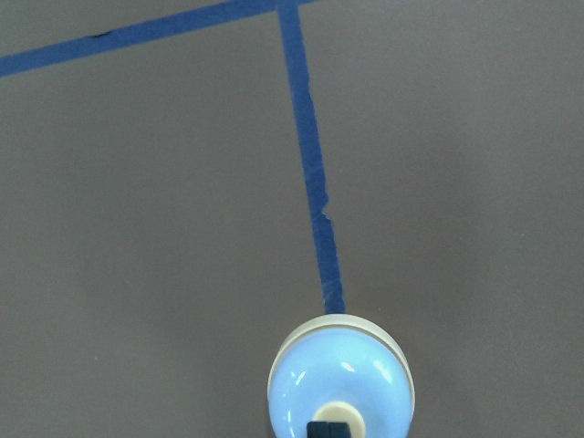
Comparing how far the point at column 572, row 298 and the point at column 31, row 215 are from the camera, the farther is the point at column 31, row 215.
From the lens, the point at column 526, row 53 is about 18.7 cm away.
The z-distance from the camera to the point at column 443, row 157 is 19.3 cm.
The direct distance between the point at column 166, row 394 and the point at column 532, row 143 works out to 21.1 cm.
The point at column 166, row 394 sits 21.1 cm from the camera.
The segment joining the point at column 245, row 346 and the point at column 572, row 298 has a length of 15.1 cm.
From the lens, the point at column 245, row 346 is about 20.6 cm away.
